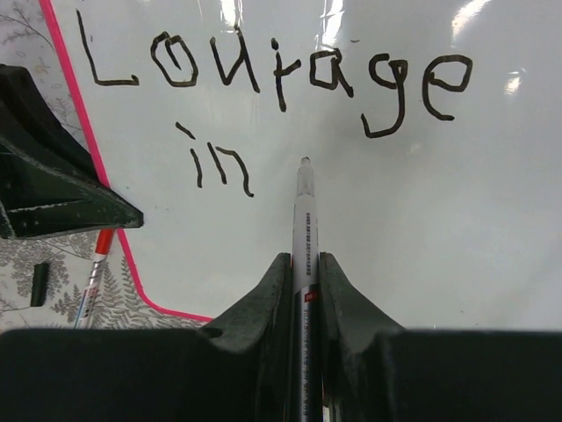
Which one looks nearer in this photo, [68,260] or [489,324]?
[489,324]

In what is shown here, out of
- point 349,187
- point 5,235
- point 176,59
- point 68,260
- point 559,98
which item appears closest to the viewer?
point 559,98

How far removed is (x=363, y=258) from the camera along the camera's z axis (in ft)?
0.845

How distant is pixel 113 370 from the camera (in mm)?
32

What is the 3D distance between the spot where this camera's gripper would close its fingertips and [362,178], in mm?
91

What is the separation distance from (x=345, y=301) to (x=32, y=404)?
7.2 centimetres

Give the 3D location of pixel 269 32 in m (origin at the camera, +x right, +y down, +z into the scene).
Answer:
(-0.005, -0.087, 0.185)

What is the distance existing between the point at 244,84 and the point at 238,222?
0.097 meters

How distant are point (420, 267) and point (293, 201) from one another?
0.097 meters

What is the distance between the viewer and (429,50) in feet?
0.567

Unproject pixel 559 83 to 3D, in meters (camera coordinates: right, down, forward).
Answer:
(0.130, -0.060, 0.167)

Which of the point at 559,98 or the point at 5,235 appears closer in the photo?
the point at 559,98

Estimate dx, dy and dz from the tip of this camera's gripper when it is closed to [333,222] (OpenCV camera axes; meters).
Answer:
(0.024, -0.012, 0.097)

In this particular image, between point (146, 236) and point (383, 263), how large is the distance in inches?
6.97

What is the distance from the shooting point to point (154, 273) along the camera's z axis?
1.050ft

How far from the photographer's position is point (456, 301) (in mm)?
262

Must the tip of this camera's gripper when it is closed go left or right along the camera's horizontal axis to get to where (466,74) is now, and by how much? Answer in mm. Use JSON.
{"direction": "right", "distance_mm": 79}

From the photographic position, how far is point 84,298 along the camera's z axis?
0.374 metres

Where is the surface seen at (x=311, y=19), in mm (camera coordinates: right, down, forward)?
(14, -89, 177)

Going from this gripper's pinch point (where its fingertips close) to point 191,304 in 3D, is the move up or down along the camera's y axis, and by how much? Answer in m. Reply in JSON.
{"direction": "down", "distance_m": 0.061}

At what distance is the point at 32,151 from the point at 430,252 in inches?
10.21

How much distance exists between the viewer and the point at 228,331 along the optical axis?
75mm

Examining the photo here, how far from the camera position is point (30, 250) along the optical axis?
1.316 ft

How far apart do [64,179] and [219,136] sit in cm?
11.0

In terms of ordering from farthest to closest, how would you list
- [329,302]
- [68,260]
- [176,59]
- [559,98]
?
[68,260], [176,59], [559,98], [329,302]

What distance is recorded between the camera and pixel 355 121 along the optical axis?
0.661 feet

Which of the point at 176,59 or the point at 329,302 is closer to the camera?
the point at 329,302
